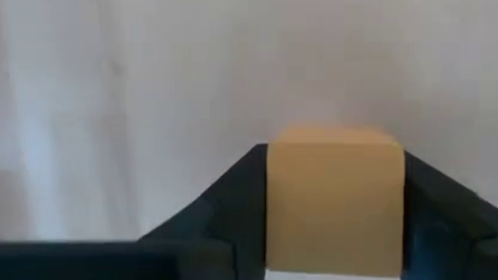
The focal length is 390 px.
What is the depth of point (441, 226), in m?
0.067
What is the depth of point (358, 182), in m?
0.083
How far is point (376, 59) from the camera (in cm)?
12.3
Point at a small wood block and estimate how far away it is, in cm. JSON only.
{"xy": [336, 166], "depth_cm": 8.3}
